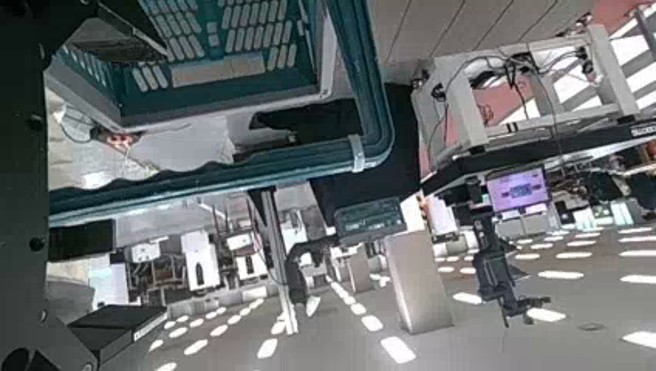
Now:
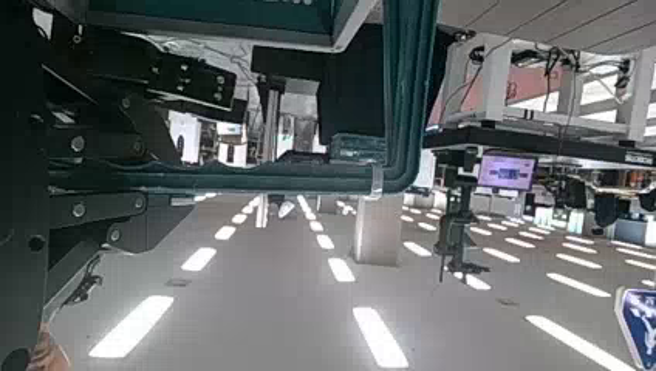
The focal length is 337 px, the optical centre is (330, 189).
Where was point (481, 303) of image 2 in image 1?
[564, 337]
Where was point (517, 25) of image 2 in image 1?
[437, 41]
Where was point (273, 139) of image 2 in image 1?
[278, 238]
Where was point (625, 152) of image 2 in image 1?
[629, 128]
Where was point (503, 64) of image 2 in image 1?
[465, 91]
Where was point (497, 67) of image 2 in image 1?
[461, 96]
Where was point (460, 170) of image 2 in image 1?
[471, 204]
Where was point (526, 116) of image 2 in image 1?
[511, 129]
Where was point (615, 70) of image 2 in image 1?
[575, 60]
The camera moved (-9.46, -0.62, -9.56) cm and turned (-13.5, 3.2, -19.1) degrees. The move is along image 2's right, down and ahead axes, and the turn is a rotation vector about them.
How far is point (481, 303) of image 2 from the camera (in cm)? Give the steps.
In image 1: (564, 337)
Lens distortion: small
With the camera's turn undone = (564, 337) rotated by (13.5, -3.2, 19.1) degrees = (477, 304)
Parallax in x = 477 - 481 = -4 px, too small to triangulate
Depth: about 462.6 cm
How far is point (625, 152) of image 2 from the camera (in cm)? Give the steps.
In image 1: (629, 128)
Lens distortion: small
With the camera's turn undone = (629, 128) rotated by (13.5, -3.2, 19.1) degrees = (623, 148)
Parallax in y = 148 - 152 = -4 px, too small to triangulate
Depth: about 191.9 cm
